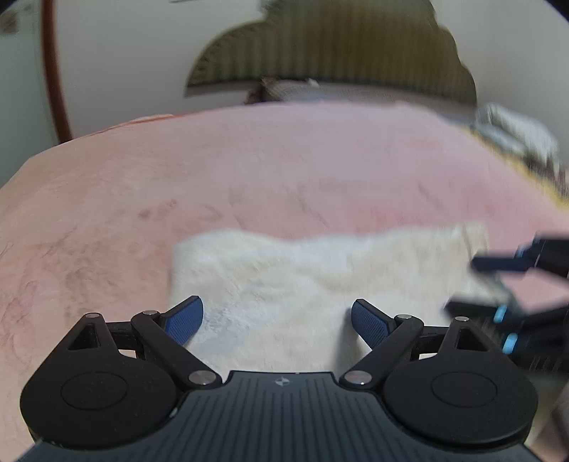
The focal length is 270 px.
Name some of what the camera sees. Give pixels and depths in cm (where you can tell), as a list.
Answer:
- olive scalloped headboard [334,53]: 117.6 cm
- pillow [356,91]
- pink bed cover [249,171]: 34.0 cm
- white fleecy pants [302,284]: 15.6 cm

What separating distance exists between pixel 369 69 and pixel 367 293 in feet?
5.22

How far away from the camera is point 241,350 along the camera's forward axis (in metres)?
0.13

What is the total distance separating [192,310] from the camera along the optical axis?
12.2cm

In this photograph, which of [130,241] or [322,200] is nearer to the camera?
[130,241]

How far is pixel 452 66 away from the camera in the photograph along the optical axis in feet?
4.38

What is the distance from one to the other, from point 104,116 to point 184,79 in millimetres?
500

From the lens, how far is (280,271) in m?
0.16

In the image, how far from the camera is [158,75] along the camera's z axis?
1069mm

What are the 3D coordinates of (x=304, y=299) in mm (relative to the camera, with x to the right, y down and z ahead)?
(14, 35, 149)

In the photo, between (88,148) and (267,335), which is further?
(88,148)

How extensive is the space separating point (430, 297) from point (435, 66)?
193.8cm

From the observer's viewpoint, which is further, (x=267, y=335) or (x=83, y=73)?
(x=83, y=73)

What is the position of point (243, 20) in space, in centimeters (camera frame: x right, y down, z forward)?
(-19.3, -109.8, 99.4)

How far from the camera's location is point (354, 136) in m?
0.46

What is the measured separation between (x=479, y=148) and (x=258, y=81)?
1.09 metres

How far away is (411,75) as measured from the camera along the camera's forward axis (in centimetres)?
134.6

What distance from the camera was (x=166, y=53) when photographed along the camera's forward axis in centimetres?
100.4
